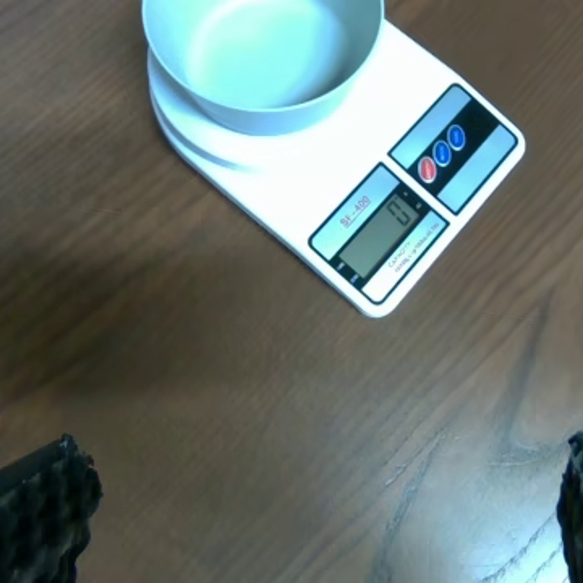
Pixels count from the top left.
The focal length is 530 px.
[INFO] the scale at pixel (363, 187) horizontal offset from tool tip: right by 0.018 meters
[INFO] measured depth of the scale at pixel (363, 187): 0.308 meters
